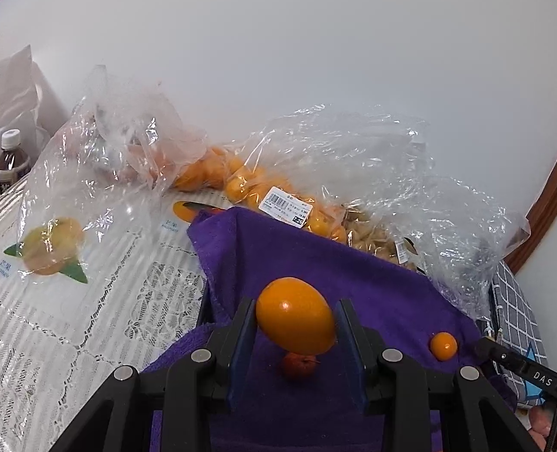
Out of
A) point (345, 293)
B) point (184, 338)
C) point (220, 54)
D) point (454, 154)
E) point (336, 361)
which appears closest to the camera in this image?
point (184, 338)

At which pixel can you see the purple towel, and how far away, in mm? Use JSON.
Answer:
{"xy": [342, 279], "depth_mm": 278}

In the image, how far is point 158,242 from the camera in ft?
0.738

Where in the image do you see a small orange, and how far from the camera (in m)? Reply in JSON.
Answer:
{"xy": [442, 346], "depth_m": 0.222}

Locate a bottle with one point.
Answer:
(7, 163)

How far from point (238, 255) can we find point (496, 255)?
362 mm

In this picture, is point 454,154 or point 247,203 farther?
point 454,154

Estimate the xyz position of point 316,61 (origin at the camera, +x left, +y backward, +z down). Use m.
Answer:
(-0.052, -0.335, -0.245)

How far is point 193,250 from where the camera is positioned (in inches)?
9.31

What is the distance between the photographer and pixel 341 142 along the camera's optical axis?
1.156 feet

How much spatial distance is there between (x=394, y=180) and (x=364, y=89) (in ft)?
0.494

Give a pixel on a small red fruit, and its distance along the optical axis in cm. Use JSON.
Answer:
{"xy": [299, 364], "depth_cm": 15.9}

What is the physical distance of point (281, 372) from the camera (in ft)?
0.542

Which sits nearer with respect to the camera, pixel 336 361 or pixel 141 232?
pixel 336 361

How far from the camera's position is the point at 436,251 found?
0.330m

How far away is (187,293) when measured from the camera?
19.6 cm

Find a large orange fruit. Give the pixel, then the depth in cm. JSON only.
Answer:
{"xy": [294, 315], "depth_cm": 10.8}

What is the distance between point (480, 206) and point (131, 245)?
39.5cm

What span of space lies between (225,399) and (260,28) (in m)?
0.416

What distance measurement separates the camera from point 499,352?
174mm

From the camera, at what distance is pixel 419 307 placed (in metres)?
0.293

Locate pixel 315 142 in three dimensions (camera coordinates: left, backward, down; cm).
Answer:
(-5.0, -34.9, -11.6)
